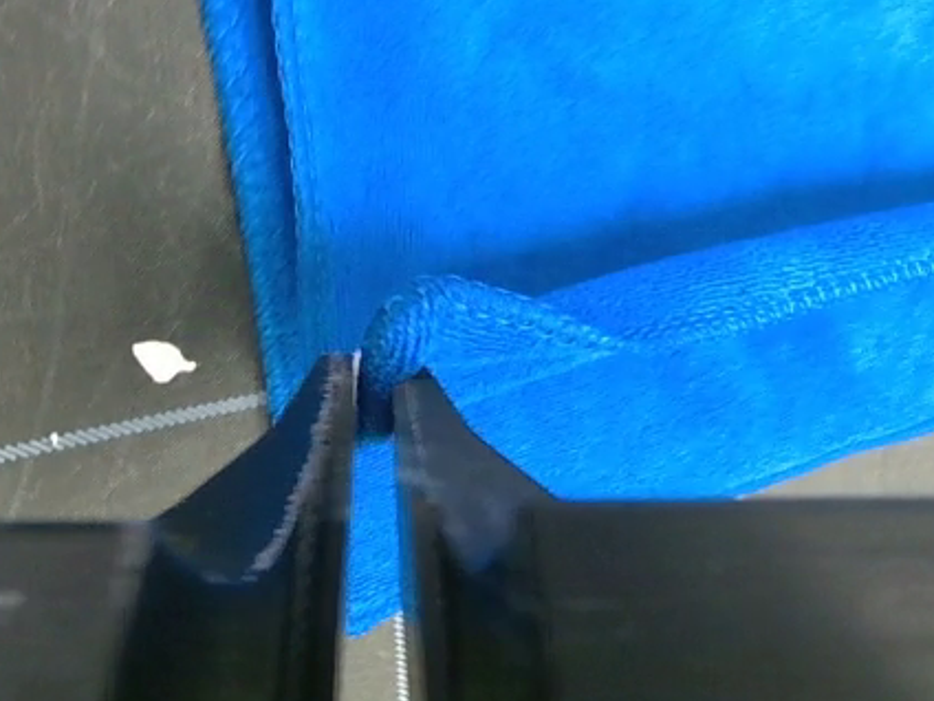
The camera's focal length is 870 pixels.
[INFO] left/right shift for the blue towel seen at (657,73): 6 centimeters to the right
[INFO] forward gap from the fingertips along the gripper's pointing direction to the blue towel seen at (657,73): 7 centimeters
